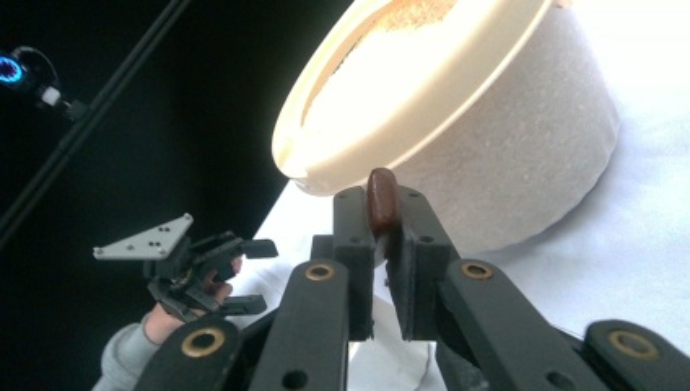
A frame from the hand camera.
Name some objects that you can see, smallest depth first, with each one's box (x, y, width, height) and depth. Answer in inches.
white plate: [272, 0, 280, 194], 5.6 in
beige round container: [272, 0, 345, 254], 6.2 in

